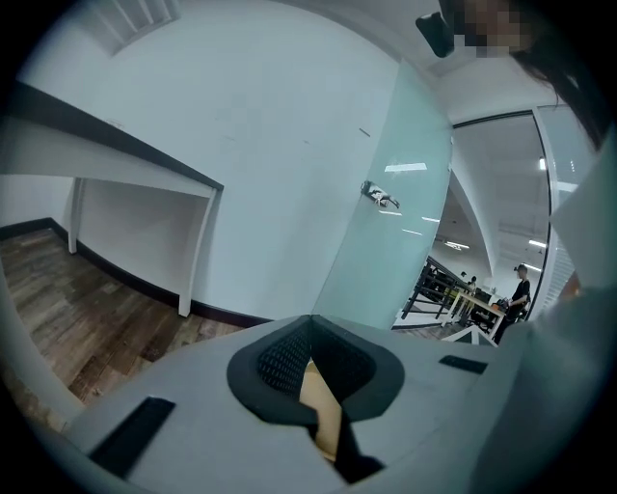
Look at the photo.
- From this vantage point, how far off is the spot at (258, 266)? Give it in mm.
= 782
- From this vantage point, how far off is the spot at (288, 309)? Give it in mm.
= 898
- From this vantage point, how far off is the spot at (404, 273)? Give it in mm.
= 1037
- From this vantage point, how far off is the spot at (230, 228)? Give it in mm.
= 696
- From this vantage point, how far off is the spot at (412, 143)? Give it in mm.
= 796
